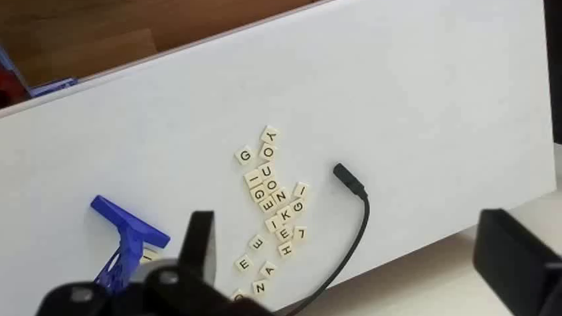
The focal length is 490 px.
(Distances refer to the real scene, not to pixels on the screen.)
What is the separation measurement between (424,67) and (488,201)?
235 millimetres

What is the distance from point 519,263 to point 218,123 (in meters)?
0.453

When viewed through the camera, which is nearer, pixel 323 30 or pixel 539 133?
pixel 323 30

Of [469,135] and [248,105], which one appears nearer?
[248,105]

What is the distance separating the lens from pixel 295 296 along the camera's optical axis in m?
0.662

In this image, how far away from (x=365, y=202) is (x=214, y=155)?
0.694 ft

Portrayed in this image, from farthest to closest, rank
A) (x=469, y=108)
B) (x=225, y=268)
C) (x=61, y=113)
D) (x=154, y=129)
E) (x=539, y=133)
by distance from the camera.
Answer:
1. (x=539, y=133)
2. (x=469, y=108)
3. (x=225, y=268)
4. (x=154, y=129)
5. (x=61, y=113)

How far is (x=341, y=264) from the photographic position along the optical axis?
0.669 metres

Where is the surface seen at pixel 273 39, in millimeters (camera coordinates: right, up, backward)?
(-9, 134, -556)

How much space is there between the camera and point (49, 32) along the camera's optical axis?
103.6cm

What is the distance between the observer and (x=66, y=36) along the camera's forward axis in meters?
1.050

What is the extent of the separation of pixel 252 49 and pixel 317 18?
8.5cm

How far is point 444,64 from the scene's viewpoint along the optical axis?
0.636 meters

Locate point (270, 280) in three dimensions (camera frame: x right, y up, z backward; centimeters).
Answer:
(-1.5, -16.3, -64.2)

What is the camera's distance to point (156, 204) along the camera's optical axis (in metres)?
0.563

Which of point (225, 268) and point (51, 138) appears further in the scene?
point (225, 268)

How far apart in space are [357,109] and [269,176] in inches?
5.41

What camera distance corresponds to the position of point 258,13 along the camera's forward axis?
1187 mm

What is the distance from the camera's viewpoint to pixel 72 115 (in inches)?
20.00

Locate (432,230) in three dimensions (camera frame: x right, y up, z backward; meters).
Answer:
(0.215, -0.104, -0.705)

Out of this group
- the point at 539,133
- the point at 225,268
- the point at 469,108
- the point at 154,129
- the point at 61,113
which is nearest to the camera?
the point at 61,113

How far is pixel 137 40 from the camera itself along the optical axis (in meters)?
1.103

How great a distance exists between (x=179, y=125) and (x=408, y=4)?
309 mm
